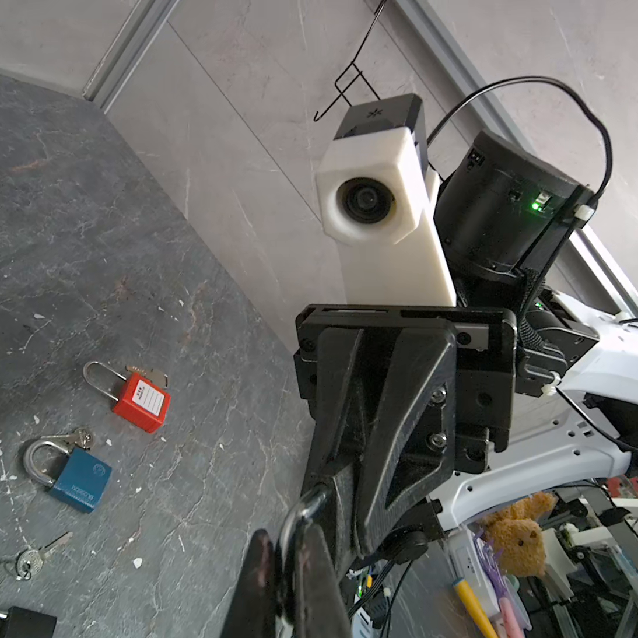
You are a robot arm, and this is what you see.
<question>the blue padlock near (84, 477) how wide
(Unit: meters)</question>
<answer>Something like 0.061 m.</answer>
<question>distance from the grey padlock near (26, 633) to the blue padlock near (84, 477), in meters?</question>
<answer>Looks like 0.096 m.</answer>
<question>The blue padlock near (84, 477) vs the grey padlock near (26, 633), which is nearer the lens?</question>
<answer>The closer one is the grey padlock.</answer>
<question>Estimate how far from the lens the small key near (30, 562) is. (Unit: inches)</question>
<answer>The small key near (30, 562) sits about 10.2 in away.</answer>
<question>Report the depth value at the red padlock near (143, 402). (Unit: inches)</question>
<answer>15.0 in from the camera.</answer>
